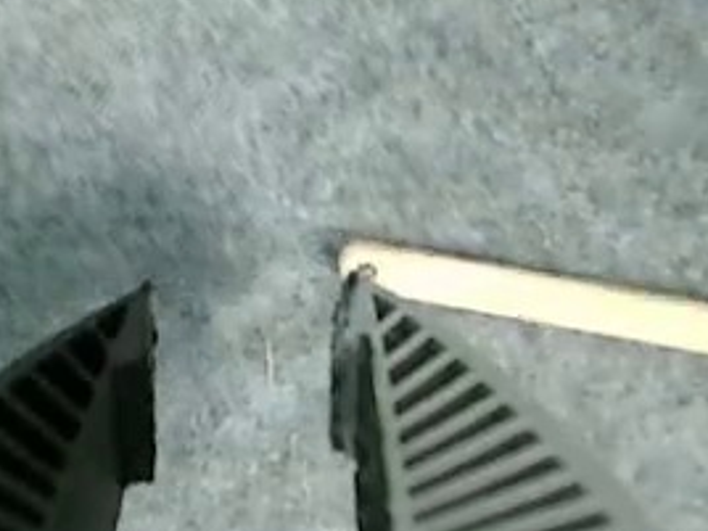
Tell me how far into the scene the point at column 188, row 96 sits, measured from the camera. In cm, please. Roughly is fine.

Approximately 15 cm.

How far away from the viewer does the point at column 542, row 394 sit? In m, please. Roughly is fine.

Approximately 0.15 m.

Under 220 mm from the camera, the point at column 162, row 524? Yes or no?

Yes.

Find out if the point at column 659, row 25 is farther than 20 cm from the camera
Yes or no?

No.

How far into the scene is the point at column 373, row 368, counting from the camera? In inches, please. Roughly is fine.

Approximately 5 in.

